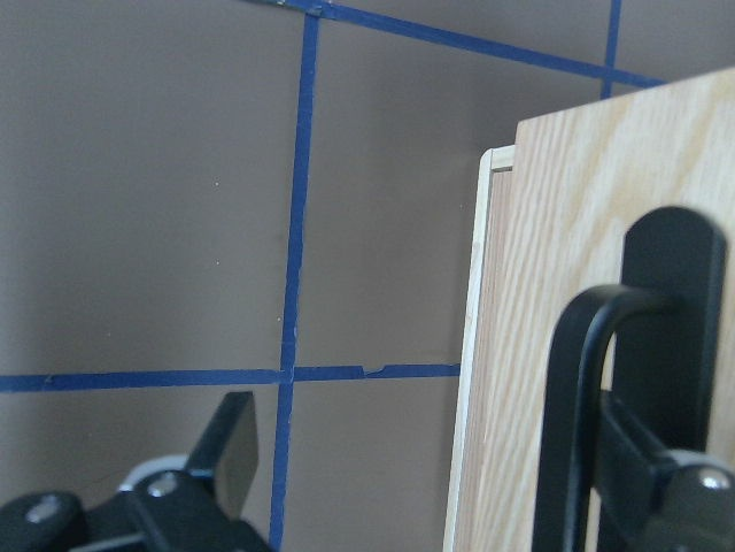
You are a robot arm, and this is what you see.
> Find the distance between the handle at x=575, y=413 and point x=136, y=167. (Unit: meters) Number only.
0.278
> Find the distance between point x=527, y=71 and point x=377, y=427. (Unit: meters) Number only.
0.281
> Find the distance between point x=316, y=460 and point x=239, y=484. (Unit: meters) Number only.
0.259
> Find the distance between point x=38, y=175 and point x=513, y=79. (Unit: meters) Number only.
0.314
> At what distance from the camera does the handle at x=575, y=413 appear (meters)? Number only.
0.136
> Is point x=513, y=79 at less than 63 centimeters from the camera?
yes
